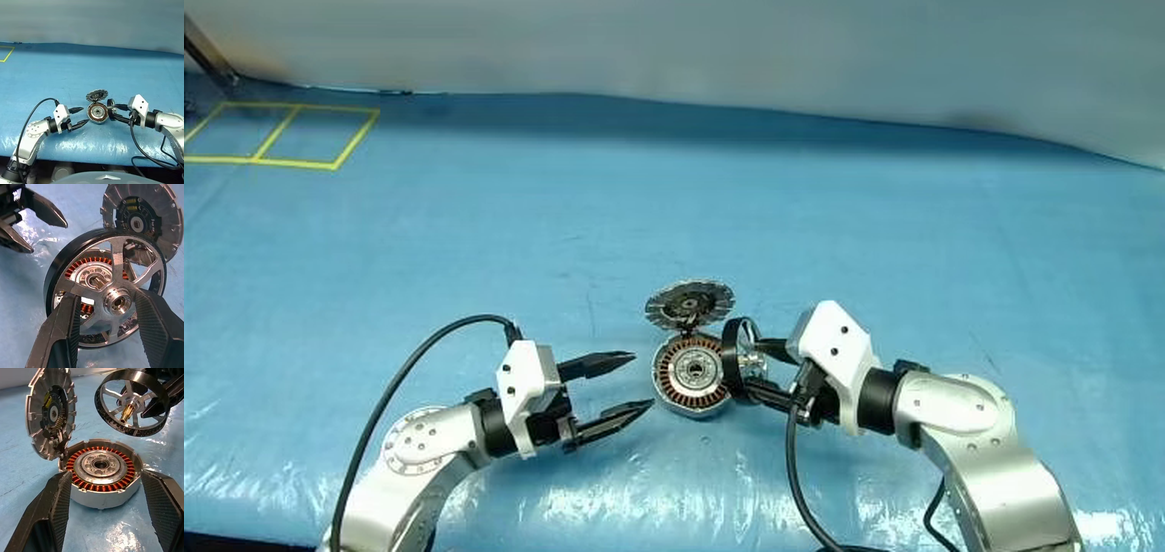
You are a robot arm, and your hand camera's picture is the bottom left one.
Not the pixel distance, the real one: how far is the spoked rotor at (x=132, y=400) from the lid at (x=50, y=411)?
3 in
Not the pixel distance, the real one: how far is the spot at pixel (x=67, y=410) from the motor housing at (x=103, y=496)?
4 in
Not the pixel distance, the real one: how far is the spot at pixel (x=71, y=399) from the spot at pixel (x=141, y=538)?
6 in
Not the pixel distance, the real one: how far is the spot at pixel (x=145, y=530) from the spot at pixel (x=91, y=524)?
2 in
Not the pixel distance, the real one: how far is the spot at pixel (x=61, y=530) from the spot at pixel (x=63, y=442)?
4 in
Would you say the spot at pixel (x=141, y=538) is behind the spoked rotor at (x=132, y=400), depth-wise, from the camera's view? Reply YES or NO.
NO
